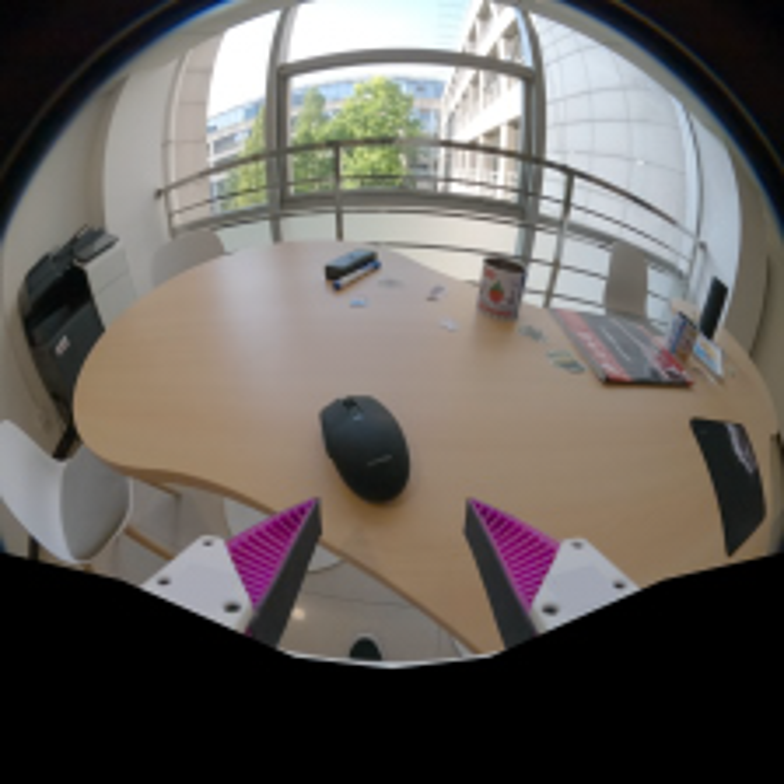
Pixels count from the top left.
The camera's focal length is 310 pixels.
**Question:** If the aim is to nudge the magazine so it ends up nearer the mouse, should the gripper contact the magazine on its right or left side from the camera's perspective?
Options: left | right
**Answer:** right

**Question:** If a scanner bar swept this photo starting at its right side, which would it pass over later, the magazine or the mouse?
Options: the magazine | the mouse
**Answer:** the mouse

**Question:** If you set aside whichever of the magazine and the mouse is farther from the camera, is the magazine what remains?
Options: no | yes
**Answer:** no

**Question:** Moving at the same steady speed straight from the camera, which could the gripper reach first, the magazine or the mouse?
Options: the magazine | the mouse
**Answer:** the mouse

